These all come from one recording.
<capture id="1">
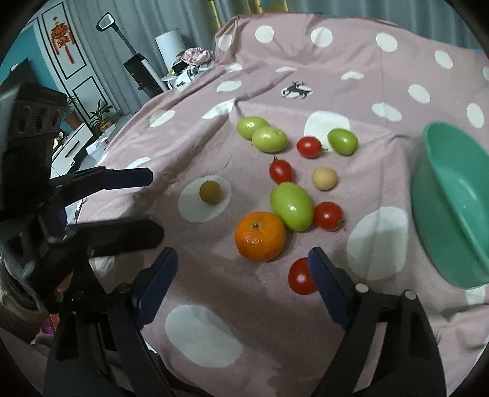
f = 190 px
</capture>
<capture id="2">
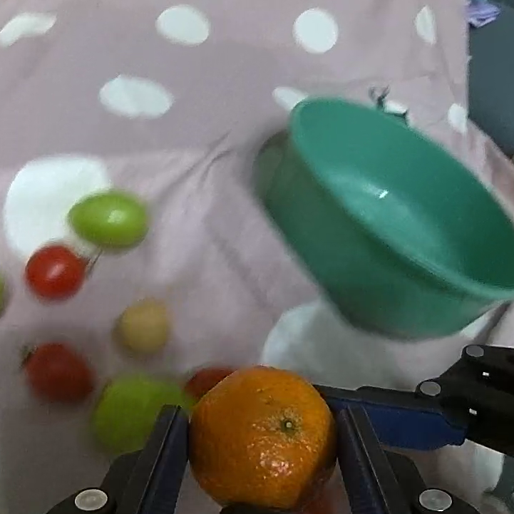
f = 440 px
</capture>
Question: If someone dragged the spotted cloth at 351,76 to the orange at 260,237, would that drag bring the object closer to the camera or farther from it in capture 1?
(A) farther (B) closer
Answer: (B)

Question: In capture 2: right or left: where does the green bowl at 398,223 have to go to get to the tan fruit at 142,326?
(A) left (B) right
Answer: (A)

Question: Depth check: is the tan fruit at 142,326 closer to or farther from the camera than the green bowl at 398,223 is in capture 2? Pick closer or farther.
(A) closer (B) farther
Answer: (A)

